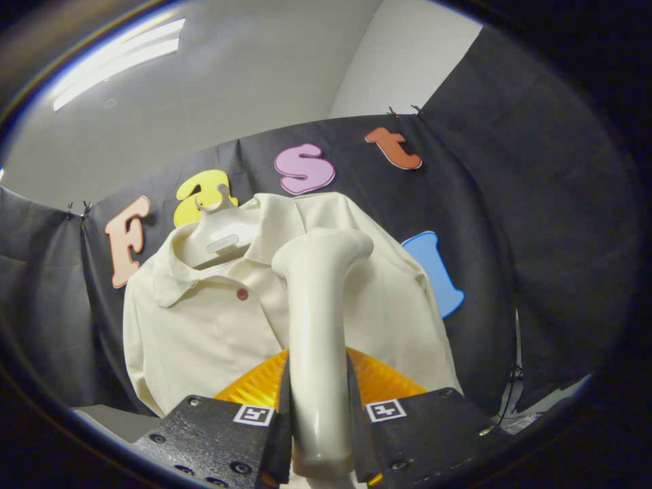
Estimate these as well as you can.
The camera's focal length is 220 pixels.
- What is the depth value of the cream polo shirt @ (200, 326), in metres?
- approximately 0.214 metres
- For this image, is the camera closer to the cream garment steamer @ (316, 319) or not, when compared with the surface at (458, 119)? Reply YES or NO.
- YES
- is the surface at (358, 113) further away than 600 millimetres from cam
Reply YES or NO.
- YES
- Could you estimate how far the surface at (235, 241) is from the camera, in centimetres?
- approximately 27.4 centimetres
